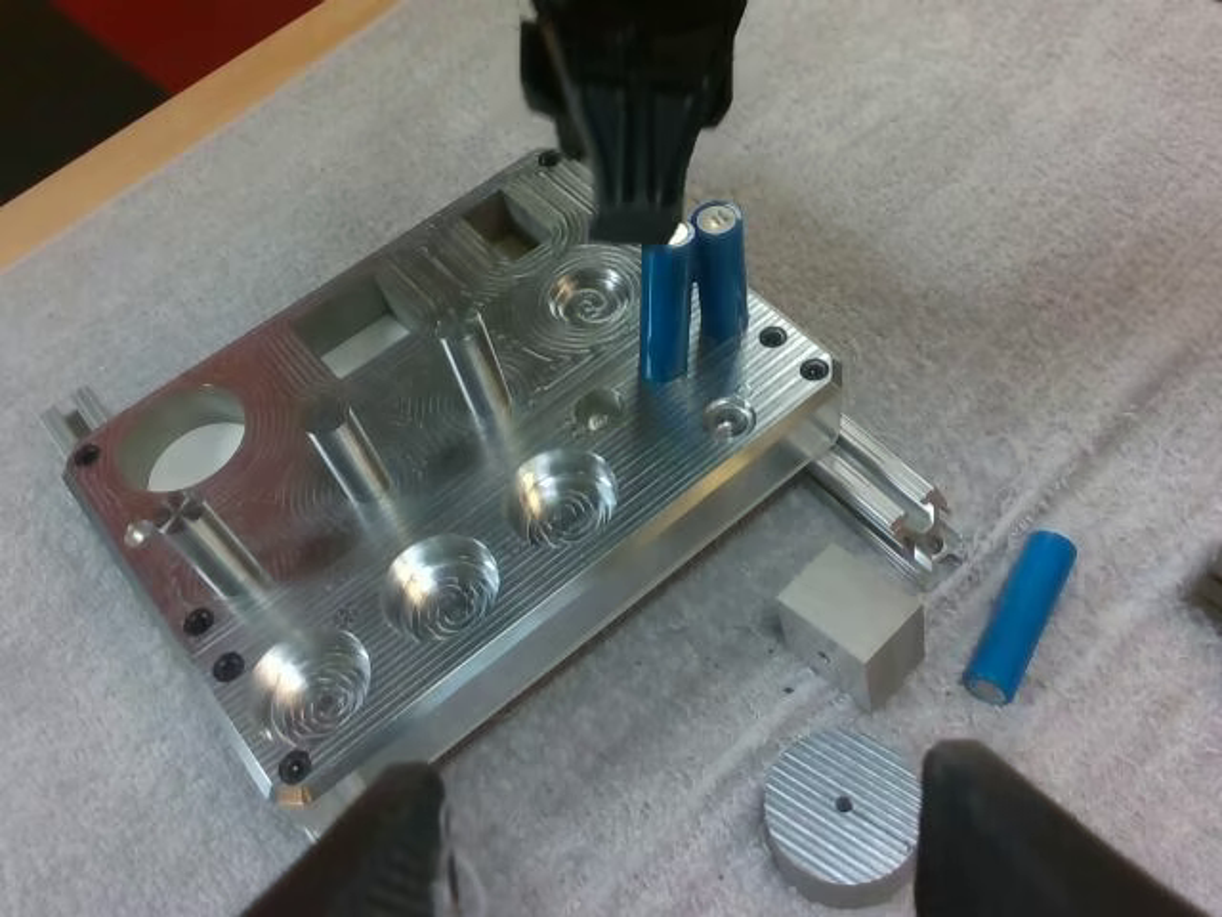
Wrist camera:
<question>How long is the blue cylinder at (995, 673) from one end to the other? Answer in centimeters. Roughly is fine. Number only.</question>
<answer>7</answer>
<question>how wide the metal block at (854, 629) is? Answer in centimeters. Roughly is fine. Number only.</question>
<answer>5</answer>
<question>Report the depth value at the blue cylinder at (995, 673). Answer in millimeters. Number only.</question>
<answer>396</answer>
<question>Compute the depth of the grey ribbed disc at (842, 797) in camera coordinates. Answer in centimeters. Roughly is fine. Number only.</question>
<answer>37</answer>
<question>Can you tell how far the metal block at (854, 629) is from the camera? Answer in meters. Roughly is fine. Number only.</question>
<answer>0.38</answer>
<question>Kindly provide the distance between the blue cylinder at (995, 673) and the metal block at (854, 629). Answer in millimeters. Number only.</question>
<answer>53</answer>
